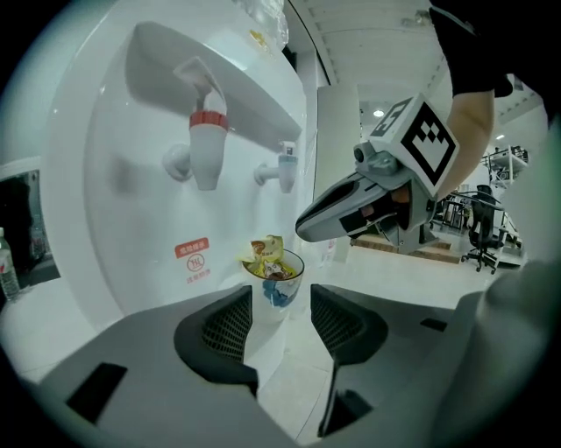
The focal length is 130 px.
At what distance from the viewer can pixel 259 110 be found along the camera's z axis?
0.467 feet

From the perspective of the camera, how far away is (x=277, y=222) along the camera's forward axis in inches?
9.92

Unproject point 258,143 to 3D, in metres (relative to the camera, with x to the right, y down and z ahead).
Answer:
(-0.032, -0.113, 0.171)

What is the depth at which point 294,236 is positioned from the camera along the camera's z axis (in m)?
0.29

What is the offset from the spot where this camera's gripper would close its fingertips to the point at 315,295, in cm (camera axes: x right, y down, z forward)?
(1.7, 0.0, -2.2)

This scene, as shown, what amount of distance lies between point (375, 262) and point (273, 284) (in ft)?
5.60

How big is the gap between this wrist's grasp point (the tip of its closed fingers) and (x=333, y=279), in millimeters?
1157

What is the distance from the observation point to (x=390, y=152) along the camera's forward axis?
0.10m

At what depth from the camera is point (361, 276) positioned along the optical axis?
43.64 inches

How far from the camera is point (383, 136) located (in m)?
0.10

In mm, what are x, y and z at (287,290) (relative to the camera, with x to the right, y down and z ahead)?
(7, 77, 137)

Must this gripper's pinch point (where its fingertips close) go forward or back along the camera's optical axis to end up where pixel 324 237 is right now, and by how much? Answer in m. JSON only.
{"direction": "forward", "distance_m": 0.043}

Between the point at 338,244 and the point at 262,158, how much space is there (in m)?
1.28

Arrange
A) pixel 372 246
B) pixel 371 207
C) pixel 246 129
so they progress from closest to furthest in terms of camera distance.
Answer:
pixel 371 207 → pixel 246 129 → pixel 372 246

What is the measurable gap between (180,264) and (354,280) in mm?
1317

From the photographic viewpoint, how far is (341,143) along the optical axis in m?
1.13

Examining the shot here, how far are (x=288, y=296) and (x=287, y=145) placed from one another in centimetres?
18.3

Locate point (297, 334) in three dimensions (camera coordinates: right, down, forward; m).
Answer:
(0.075, 0.498, 0.478)

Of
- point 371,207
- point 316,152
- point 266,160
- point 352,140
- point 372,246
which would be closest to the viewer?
point 371,207

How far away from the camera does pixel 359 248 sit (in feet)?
5.55

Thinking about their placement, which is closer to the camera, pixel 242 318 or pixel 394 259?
pixel 242 318

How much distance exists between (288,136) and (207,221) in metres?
0.20

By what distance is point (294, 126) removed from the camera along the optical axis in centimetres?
19.2

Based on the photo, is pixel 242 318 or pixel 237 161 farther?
pixel 237 161

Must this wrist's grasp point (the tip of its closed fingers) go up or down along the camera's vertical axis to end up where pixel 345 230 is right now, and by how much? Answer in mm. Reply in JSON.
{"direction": "up", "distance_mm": 45}

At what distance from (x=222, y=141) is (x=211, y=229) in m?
0.10

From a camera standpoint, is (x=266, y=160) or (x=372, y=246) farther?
(x=372, y=246)
